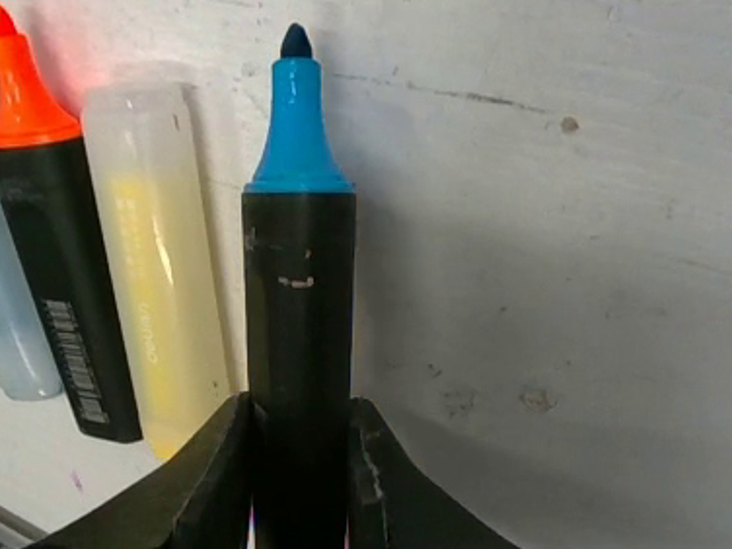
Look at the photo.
In this photo, of the surface at (74,242) and the surface at (542,316), the one closer to the camera is the surface at (542,316).
The range from the camera to the surface at (565,289) is 5.0 in.
The camera depth at the surface at (598,514) is 5.4 in.
From the surface at (565,289) to the surface at (74,242) it is 4.0 in.
Measured from the camera, the surface at (475,115) is 4.9 in away.
The camera sees the surface at (653,505) at a depth of 5.2 in.
The camera is separated from the surface at (549,117) by 4.7 in.
Measured in 3D, the distance from the surface at (653,505) to the surface at (475,115) is 2.9 in.
